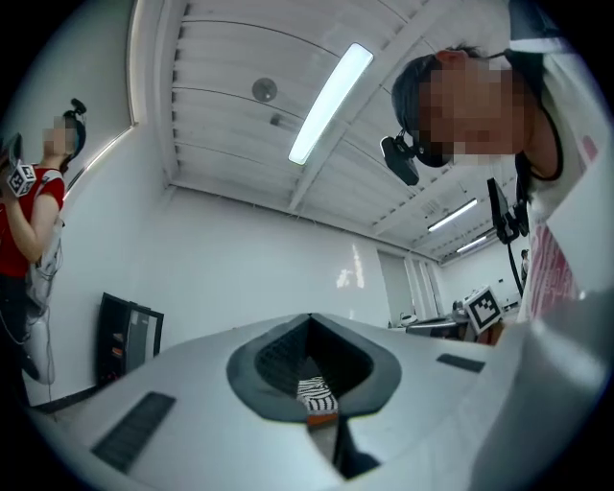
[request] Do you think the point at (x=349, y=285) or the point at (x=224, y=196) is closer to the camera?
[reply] The point at (x=224, y=196).
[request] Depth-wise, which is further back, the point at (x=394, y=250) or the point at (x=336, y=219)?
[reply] The point at (x=394, y=250).
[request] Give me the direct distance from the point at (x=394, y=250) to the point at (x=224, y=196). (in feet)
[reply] 12.2 feet.
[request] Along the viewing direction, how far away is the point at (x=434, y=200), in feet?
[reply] 6.8 feet.
